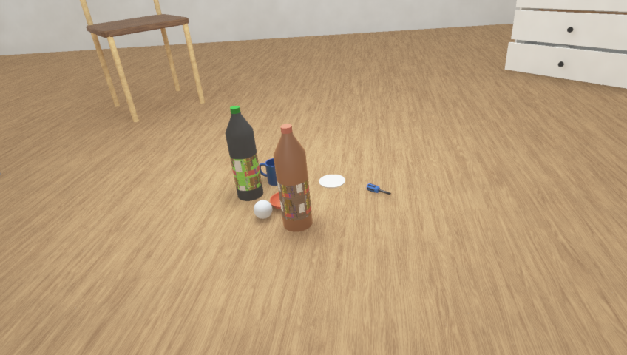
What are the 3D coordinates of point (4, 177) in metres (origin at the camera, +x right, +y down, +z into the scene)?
(-1.276, -0.002, 1.668)

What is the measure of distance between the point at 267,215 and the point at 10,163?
1341mm

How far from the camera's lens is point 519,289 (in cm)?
91.5

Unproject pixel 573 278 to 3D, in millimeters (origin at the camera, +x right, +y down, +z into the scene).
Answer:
(598, 232, 930)

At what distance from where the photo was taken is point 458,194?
127.8 cm

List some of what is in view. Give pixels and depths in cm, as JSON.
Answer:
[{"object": "coaster", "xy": [332, 181], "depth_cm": 140.5}, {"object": "ball", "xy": [262, 209], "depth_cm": 121.2}, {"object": "bottle", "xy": [293, 182], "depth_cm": 109.4}]

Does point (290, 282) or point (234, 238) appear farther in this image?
point (234, 238)

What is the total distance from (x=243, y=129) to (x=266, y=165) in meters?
0.196

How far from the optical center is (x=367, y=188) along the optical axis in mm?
1329

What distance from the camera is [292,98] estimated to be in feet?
7.435

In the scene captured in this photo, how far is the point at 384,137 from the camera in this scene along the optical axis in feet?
5.597

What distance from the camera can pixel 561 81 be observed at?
2144 mm

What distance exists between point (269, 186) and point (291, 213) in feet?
0.976

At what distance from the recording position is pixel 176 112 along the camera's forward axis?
2.217m

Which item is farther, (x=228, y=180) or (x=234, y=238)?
(x=228, y=180)

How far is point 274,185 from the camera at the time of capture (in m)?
1.418

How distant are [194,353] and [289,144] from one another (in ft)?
1.753

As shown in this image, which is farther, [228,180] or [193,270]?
[228,180]
